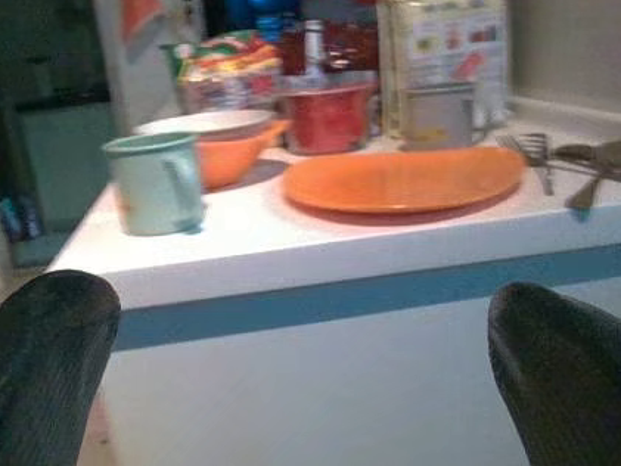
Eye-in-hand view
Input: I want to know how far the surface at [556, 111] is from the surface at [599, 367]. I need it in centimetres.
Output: About 74.6 cm, straight-line.
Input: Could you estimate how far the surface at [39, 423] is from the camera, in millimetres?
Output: The surface at [39, 423] sits about 66 mm away.
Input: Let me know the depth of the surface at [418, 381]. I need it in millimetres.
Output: That's 524 mm.
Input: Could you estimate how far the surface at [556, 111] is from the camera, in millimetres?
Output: The camera is 755 mm from the surface at [556, 111].
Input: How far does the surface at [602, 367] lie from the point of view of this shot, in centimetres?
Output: I'd say 7.4 cm.
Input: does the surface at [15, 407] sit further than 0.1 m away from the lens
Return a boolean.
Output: false
